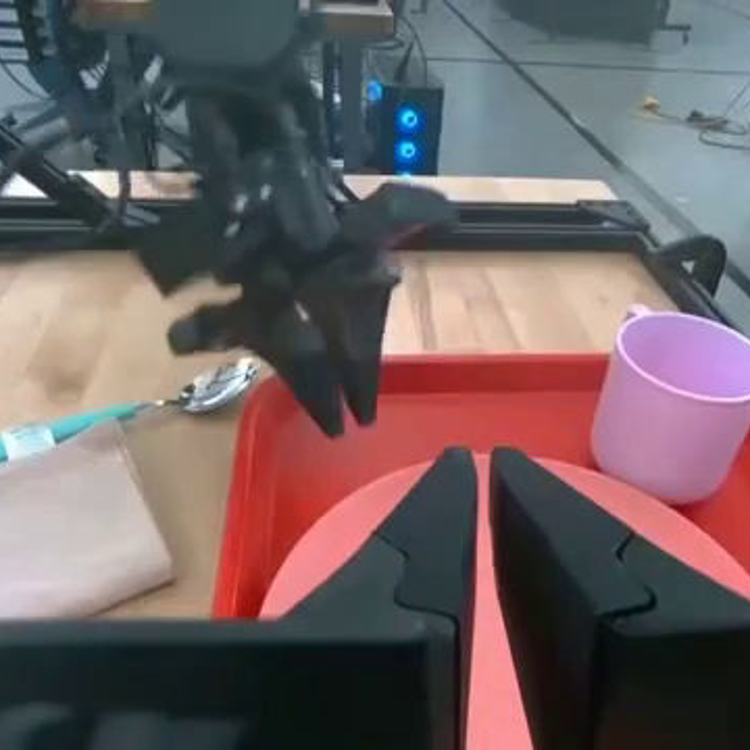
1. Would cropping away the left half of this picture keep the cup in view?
yes
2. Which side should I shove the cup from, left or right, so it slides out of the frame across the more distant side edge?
right
